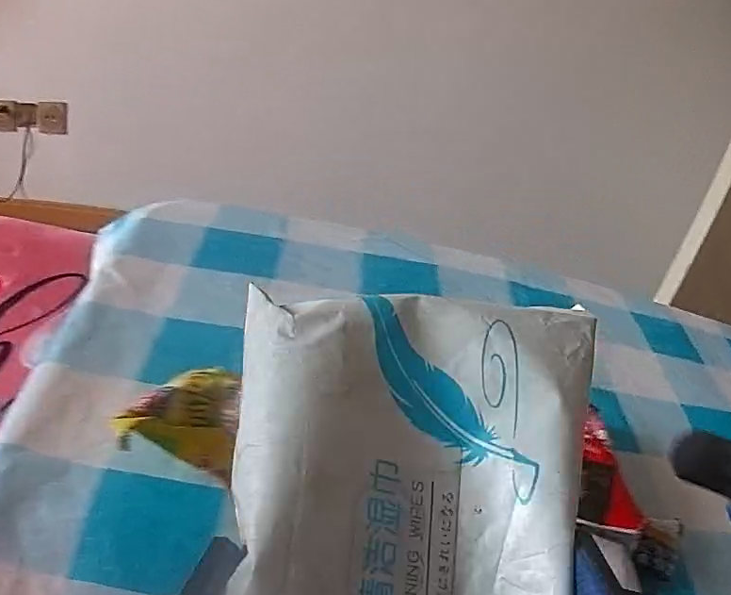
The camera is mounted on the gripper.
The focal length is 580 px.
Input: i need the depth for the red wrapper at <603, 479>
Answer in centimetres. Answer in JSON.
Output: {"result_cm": 21.8}
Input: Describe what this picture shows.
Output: A white pack of cleaning wipes with a feather design is seen close up in front of a table with a checked cloth, with colourful wrappers partly hidden behind it and a plain wall beyond.
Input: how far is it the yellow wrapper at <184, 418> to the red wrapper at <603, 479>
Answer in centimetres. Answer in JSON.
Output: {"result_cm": 17.4}
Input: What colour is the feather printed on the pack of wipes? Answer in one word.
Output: Blue
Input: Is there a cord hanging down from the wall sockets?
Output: Yes, there is.
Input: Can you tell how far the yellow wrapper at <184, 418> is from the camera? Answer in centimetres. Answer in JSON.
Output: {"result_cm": 21.7}
